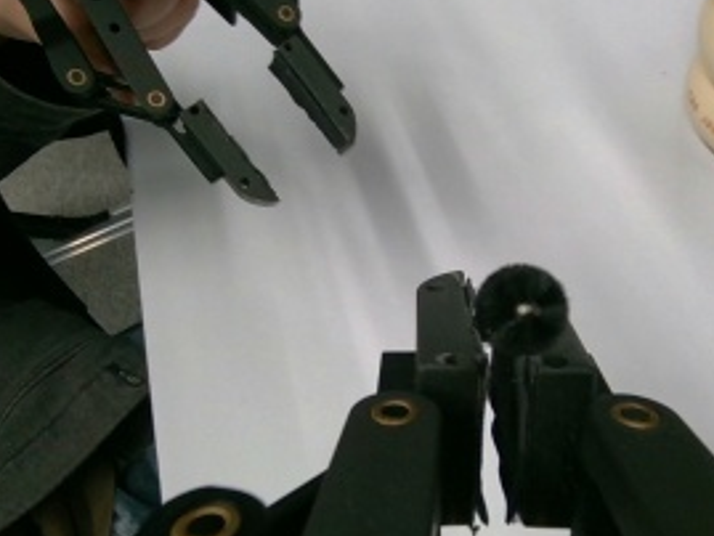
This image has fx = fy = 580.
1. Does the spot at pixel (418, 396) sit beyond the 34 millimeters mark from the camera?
Yes.
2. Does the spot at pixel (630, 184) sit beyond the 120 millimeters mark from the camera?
Yes.
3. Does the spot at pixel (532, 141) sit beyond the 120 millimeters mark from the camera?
Yes.
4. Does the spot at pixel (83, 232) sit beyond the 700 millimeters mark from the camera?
Yes.
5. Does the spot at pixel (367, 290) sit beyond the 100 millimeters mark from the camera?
Yes.
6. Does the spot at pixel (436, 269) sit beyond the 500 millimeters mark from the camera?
No.
